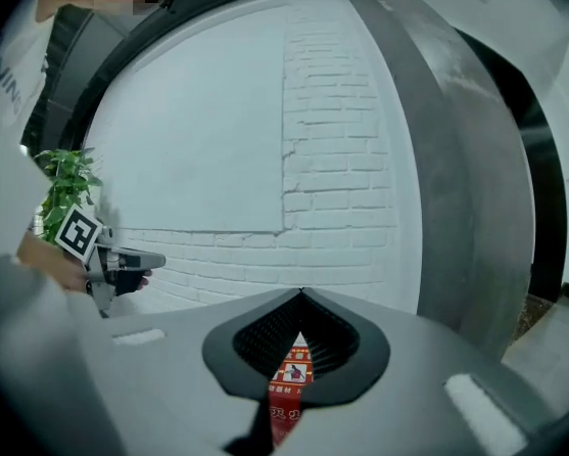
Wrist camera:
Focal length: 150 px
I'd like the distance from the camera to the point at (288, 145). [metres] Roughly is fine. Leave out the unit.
0.49
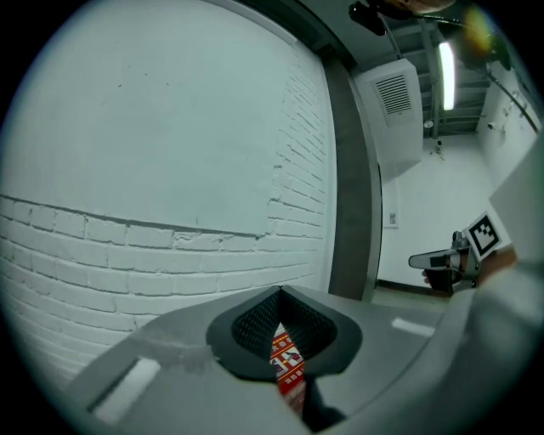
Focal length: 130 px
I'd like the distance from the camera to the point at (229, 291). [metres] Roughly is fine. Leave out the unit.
0.35
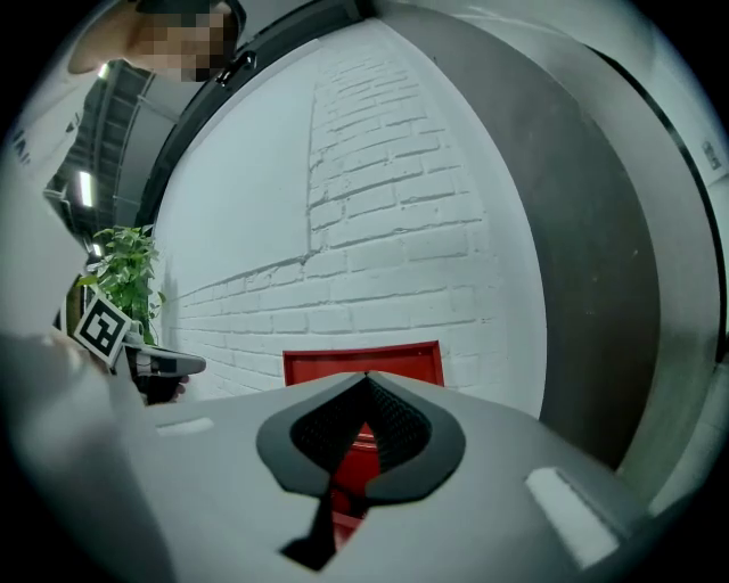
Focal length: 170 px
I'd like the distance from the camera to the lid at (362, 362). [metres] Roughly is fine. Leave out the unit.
0.34
